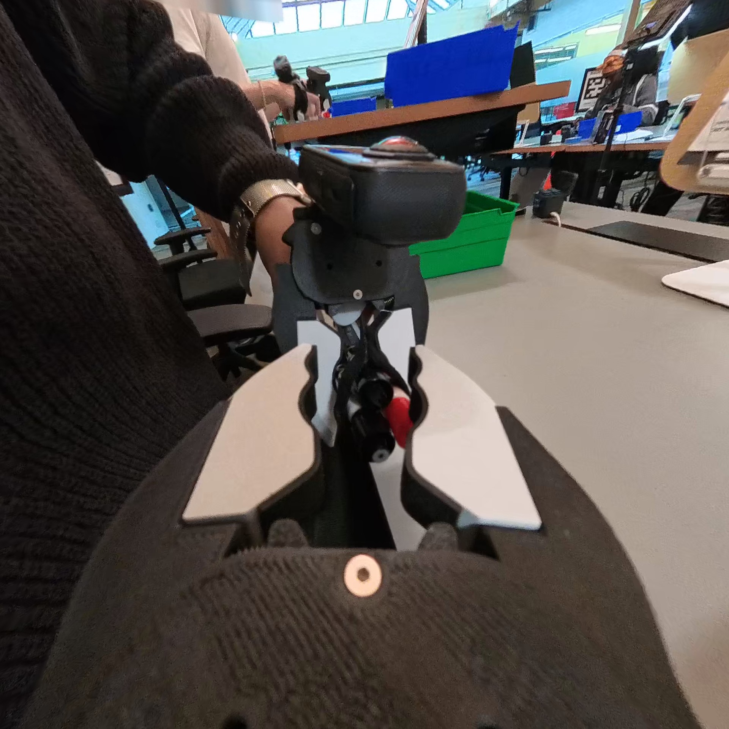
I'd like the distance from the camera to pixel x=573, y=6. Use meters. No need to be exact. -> roughly 4.75 m
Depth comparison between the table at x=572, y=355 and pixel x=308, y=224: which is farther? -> the table at x=572, y=355
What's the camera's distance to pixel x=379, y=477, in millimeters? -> roughly 254 mm
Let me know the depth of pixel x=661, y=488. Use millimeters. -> roughly 215 mm
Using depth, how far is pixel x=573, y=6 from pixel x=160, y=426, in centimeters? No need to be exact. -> roughly 798 cm
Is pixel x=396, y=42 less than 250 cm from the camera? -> no
